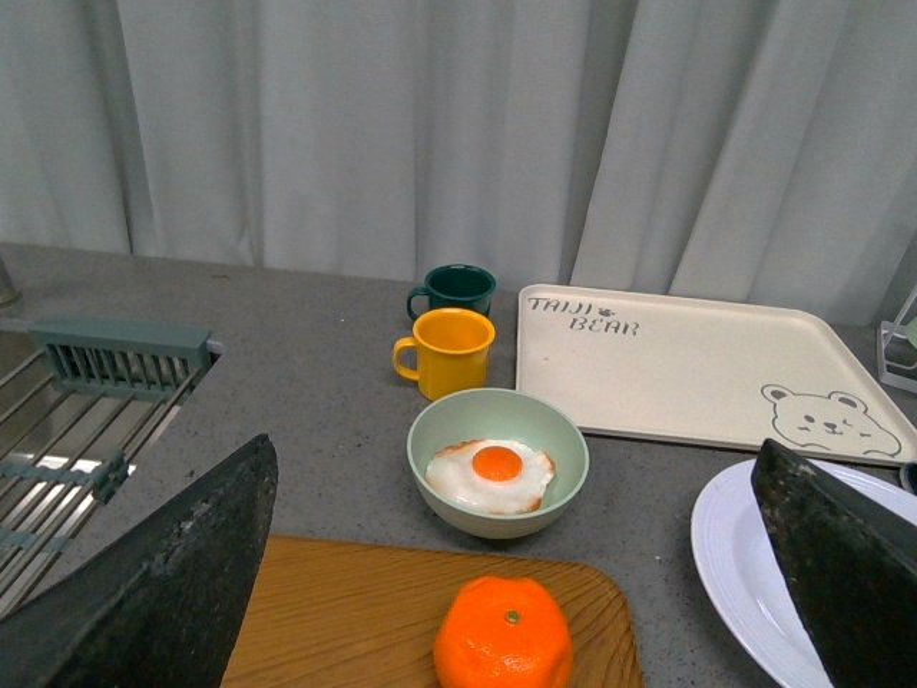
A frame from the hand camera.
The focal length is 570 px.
Q1. Fingertips: closer than 0.8 m to the fried egg?
A1. yes

Q2. How far up or down in the gripper frame must the TCP shift to be aligned with the orange? Answer in metres.
A2. Approximately 0.205 m down.

Q3. What distance separates the pale green bowl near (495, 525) from the camera? Answer in metres.
A3. The depth is 0.376 m.

Q4. In the approach direction, what's the distance between the fingertips and the wooden cutting board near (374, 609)? Answer in metres.
A4. I'd say 0.151 m.

Q5. Along the gripper's forward direction, how far do the fingertips have left to the white deep plate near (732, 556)? Answer in metres.
A5. That'd be 0.187 m.

Q6. Find the distance between the orange and the camera. Answer in metres.
A6. About 0.293 m from the camera.

Q7. Must the jaws be moved left so they line up with the wooden cutting board?
A7. yes

